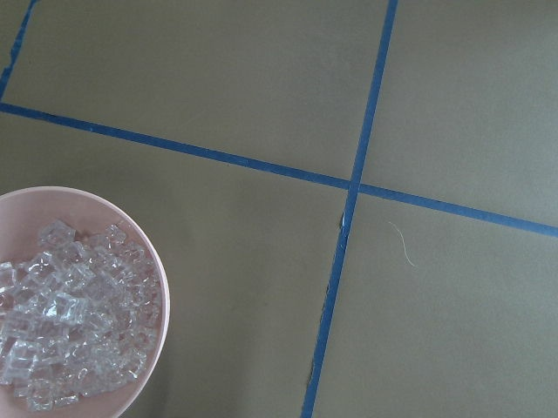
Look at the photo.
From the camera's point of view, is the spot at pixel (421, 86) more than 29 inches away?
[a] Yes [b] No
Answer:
[b] No
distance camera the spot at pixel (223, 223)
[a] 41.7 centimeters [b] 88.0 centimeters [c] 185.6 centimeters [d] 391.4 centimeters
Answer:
[a] 41.7 centimeters
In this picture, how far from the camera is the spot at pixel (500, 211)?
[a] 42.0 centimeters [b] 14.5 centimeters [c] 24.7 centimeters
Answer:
[a] 42.0 centimeters
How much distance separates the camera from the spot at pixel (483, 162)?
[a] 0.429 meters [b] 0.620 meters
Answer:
[a] 0.429 meters
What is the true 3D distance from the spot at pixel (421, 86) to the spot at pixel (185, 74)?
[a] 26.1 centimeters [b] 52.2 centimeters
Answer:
[a] 26.1 centimeters
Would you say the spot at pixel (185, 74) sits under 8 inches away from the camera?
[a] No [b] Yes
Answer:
[a] No
